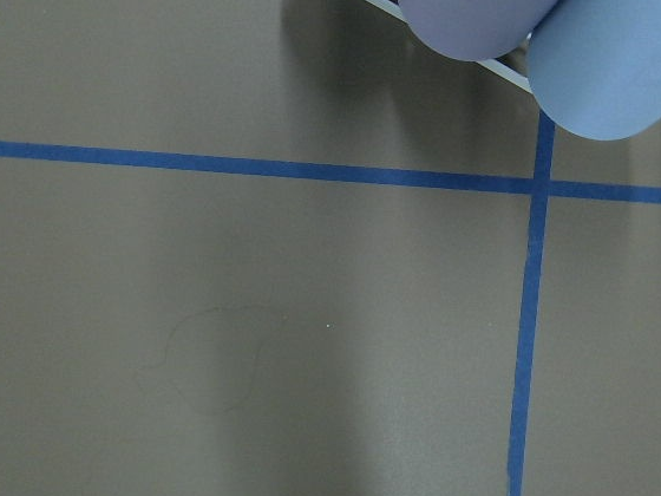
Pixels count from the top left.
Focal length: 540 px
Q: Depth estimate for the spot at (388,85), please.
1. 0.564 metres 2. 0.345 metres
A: 2.
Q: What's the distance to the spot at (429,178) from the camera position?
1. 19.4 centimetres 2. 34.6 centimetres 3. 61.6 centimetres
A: 2.
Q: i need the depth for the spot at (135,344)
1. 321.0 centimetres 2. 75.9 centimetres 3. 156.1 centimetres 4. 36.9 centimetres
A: 4.
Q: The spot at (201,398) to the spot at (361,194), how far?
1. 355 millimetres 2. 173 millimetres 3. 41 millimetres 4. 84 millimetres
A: 2.
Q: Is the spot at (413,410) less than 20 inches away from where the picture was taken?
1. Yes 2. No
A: 1.
